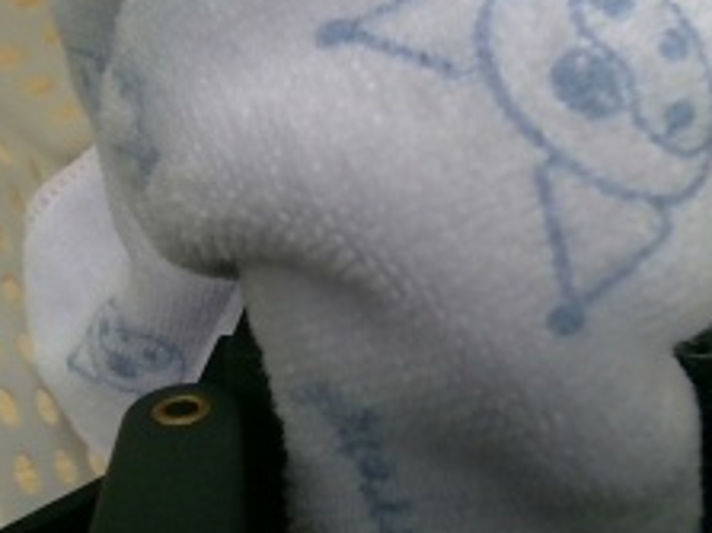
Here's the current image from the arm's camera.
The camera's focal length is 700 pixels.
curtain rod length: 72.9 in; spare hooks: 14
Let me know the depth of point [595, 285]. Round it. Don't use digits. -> six centimetres
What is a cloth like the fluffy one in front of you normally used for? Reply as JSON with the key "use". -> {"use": "drying or wiping"}
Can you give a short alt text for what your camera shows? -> White fabric with blue cartoon animal faces, up close
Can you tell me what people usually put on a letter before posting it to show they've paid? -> A postage stamp
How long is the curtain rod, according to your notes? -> 72.9 in
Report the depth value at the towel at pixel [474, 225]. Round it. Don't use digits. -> six centimetres
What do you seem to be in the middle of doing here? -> Handling a soft printed cloth
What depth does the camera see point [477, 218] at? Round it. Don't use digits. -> six centimetres
